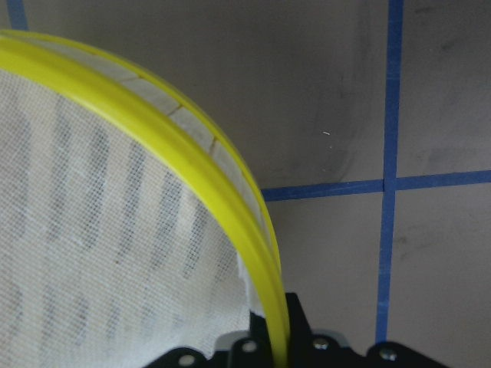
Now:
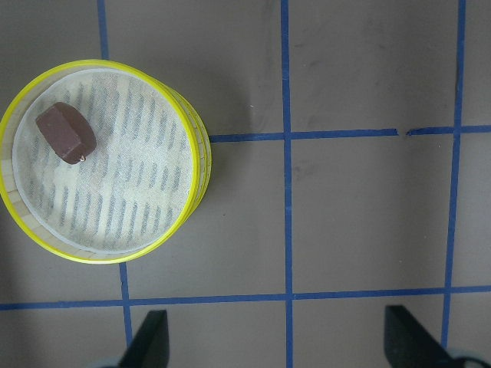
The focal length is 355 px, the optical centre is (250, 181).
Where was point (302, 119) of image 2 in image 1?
[418, 155]
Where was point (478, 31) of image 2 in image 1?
out of view
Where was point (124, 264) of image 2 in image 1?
out of view
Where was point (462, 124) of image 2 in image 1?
out of view
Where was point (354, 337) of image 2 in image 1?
out of view
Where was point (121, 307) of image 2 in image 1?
out of view
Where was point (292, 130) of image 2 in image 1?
[399, 175]
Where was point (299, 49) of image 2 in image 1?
[423, 18]
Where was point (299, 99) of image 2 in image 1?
[416, 117]
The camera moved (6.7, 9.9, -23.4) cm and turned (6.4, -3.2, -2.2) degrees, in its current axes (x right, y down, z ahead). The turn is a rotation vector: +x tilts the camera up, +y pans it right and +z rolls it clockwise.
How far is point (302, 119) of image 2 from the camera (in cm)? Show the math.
Match in image 1: (418, 155)
Lens distortion: small
Corrected for the turn = (418, 155) rotated by (-6.4, 3.2, 2.2) degrees = (443, 202)
Disparity in x = 443 - 302 = 141 px
Pixels from centre = 443 - 250 = 193 px
Depth = (focal length · move right - pixels from centre · move ahead) / disparity = (355 · 6.7 - 193 · (-23.4)) / 141 = (2378.5 - (-4516.2)) / 141 = 6894.7 / 141 = 48.9 cm
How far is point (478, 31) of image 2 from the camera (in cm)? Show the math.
Match in image 1: out of view, so can't triangulate
Depth by eye ≈ 47.0 cm
